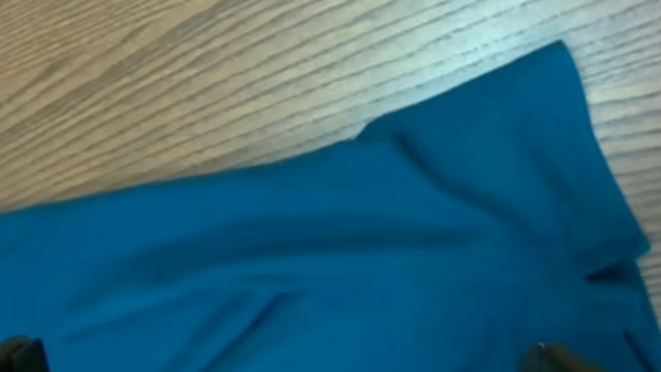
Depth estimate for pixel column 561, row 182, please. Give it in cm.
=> 31.3 cm
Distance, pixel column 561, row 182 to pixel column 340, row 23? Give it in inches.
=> 5.7 in
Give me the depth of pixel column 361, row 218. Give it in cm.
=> 34.6 cm
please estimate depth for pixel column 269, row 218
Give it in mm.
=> 361 mm
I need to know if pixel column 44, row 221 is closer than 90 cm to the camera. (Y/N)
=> Y
